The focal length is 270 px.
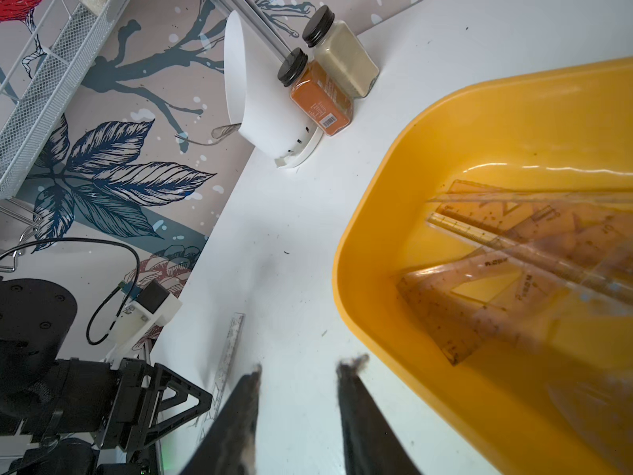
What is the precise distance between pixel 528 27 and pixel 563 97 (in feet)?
0.490

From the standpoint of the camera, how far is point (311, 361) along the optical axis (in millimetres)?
258

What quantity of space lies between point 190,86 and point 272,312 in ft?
1.640

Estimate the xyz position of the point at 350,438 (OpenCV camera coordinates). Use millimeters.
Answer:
(10, 56, 82)

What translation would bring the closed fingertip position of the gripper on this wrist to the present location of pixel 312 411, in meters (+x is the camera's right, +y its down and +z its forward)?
(0.003, 0.093, 0.141)

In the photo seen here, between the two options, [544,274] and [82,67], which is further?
[82,67]

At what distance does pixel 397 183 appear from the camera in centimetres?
21.2

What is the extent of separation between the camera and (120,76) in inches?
18.95

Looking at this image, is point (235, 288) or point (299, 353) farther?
point (235, 288)

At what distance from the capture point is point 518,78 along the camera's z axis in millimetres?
158

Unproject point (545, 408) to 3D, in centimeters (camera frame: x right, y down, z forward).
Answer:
(11.5, 8.1, 14.6)

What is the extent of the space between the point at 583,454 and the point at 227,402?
165 mm

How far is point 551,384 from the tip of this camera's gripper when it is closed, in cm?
14.0

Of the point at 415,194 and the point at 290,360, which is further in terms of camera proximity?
the point at 290,360

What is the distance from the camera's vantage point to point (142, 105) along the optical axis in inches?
20.12

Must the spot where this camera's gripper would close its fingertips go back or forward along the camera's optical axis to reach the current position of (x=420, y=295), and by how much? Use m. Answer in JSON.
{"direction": "forward", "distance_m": 0.112}

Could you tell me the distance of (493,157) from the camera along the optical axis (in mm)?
205

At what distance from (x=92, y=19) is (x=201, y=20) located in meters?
0.208

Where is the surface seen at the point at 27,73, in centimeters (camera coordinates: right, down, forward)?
(-47.8, -25.2, 39.8)

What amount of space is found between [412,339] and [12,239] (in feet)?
2.204

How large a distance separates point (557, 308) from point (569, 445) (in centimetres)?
6.0

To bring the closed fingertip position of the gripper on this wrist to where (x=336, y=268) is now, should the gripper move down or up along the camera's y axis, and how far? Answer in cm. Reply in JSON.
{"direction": "up", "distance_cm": 2.9}

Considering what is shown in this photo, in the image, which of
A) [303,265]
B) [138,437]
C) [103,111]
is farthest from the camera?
[103,111]

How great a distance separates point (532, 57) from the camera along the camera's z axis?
0.758ft

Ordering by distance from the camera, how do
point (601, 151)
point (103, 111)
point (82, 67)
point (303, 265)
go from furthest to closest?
point (103, 111) → point (82, 67) → point (303, 265) → point (601, 151)

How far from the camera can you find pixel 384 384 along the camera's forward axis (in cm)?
20.7

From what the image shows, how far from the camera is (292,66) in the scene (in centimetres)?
31.7
